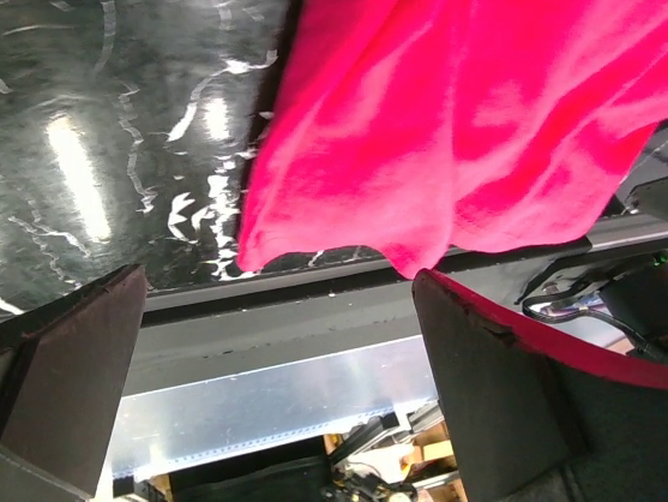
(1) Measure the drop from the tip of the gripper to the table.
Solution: 2.5 inches
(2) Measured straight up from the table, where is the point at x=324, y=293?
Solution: 0.0 inches
